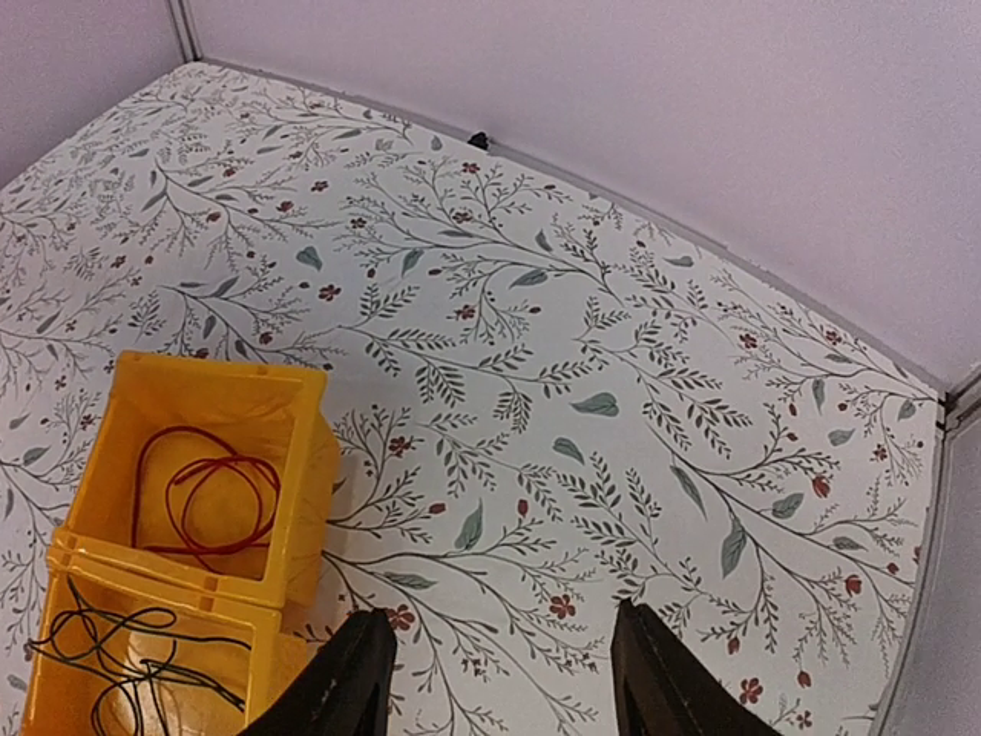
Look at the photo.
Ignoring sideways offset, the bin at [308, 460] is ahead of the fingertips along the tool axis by one hundred thirty millimetres.
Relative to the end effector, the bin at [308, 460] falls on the left.
